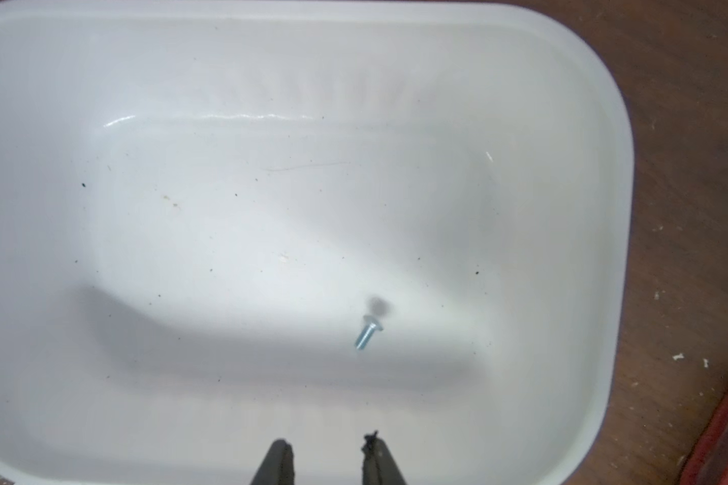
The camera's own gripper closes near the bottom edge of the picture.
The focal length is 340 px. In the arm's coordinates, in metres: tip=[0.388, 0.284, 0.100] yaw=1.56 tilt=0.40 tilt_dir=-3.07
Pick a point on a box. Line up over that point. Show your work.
Box: pixel (258, 7)
Where the gripper would land: (332, 358)
Offset right in the image: about -0.023 m
Offset up in the image: about 0.130 m
Image right, in the arm's axes = (cos(yaw), sin(yaw)) = (cos(1.56), sin(1.56)) = (0.011, 1.000)
Image up, in the arm's axes = (-sin(yaw), cos(yaw)) = (-1.000, 0.011)
Move = offset right * image right + offset up * image up = -0.023 * (0.011, 1.000) + 0.130 * (-1.000, 0.011) = (-0.130, -0.022) m
Goal = tip + move = (0.388, 0.284) + (-0.130, -0.022) = (0.258, 0.262) m
Length of the move = sqrt((-0.130)^2 + (-0.022)^2) = 0.132 m
Lined up to begin with (within 0.02 m)? 0.132 >= 0.02, so no
